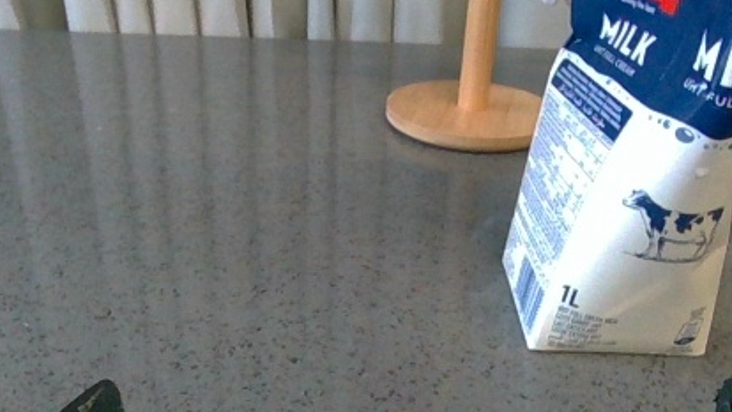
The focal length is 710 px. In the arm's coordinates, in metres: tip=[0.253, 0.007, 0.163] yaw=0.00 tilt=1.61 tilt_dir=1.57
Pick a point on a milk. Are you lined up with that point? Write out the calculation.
Milk: pixel (646, 108)
Where the gripper would land if it went straight down: below the picture
Offset right in the picture ≈ 0.095 m
Offset up in the picture ≈ 0.151 m
Picture right, in the arm's axes = (cos(yaw), sin(yaw)) = (cos(0.00), sin(0.00)) = (1.000, 0.000)
Picture up, in the arm's axes = (-sin(yaw), cos(yaw)) = (0.000, 1.000)
Move = offset right × picture right + offset up × picture up = 0.095 × (1.000, 0.000) + 0.151 × (0.000, 1.000) = (0.095, 0.151) m
Target = tip + move = (0.253, 0.007) + (0.095, 0.151) = (0.348, 0.158) m
Distance to move = √(0.095² + 0.151²) = 0.178 m
Lined up (within 0.02 m)? 0.178 ≥ 0.02, so no
